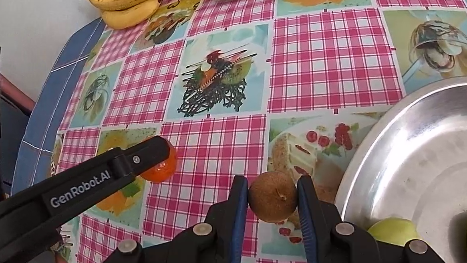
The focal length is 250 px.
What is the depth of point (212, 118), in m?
0.240
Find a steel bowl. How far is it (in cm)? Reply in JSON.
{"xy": [423, 109], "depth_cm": 15.8}
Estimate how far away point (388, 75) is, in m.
0.206
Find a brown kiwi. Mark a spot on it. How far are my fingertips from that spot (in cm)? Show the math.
Where the fingertips would meet: at (271, 187), depth ≈ 12.9 cm
Brown kiwi: at (273, 196), depth ≈ 11.0 cm
Forward = object depth - fingertip depth = 11.0 - 12.9 = -1.9 cm
Right of the fingertips ≈ 0.1 cm
Down from the fingertips ≈ -0.1 cm
Total distance = √(forward² + right² + down²) = √((-1.9)² + 0.1² + (-0.1)²) = 1.9 cm
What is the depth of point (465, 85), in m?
0.145
